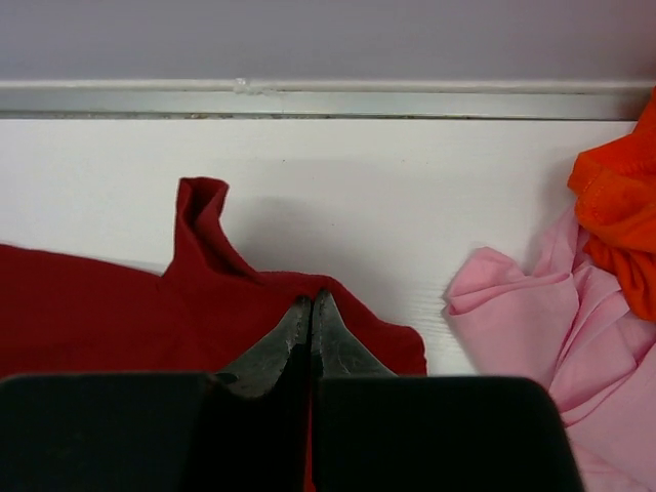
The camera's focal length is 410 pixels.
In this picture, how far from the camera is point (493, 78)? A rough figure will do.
~32 centimeters
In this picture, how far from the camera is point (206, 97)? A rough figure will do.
~36 centimeters
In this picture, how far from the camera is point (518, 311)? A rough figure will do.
~26 centimeters
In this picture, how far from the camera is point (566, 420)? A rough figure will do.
~24 centimeters
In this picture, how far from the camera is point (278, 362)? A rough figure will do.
~8 centimeters
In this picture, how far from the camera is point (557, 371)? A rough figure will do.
~25 centimeters
